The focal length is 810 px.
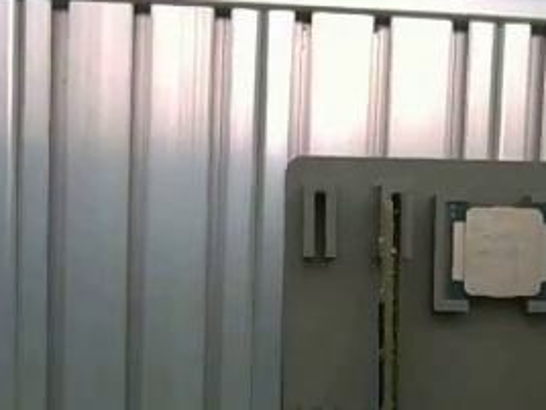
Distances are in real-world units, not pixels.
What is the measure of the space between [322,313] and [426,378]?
0.204 feet

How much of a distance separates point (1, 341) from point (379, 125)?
0.722 feet

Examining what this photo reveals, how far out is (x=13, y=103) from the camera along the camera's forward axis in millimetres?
417

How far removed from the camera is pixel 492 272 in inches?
15.09

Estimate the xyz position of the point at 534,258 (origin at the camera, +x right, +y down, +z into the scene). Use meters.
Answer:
(0.128, 0.026, 0.383)

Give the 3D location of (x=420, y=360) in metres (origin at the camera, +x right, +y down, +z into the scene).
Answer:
(0.074, 0.078, 0.394)

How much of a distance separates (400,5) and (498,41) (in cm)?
5.3

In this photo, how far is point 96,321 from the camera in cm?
40.9

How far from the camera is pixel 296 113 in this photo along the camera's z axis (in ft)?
1.360

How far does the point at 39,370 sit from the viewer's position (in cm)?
40.7

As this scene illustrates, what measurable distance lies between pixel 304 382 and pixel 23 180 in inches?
6.80

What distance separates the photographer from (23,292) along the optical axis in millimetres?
410

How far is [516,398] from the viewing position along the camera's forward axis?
1.287ft

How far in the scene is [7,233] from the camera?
0.413m

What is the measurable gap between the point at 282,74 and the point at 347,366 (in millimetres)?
150

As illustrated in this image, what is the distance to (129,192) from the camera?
0.413 metres

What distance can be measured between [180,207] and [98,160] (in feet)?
0.153

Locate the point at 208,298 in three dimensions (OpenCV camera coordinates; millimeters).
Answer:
(-32, 48, 409)
